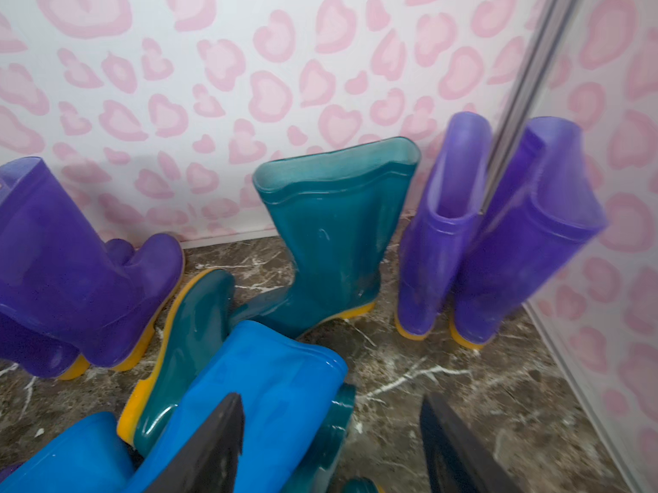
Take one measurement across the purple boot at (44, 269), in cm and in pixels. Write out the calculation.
Real size ~ 13.8 cm
Endpoints: (17, 320), (78, 209)
Apparent size = sqrt((78 - 17)**2 + (320 - 209)**2) = 127 px
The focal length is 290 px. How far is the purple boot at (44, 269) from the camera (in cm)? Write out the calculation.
Distance from the camera = focal length * real size / apparent size = 290 * 13.8 / 127 = 31.5 cm
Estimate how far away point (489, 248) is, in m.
0.309
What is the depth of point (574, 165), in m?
0.254
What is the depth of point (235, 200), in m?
0.572
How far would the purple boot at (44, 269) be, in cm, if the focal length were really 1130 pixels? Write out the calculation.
Distance from the camera = focal length * real size / apparent size = 1130 * 13.8 / 127 = 122.8 cm
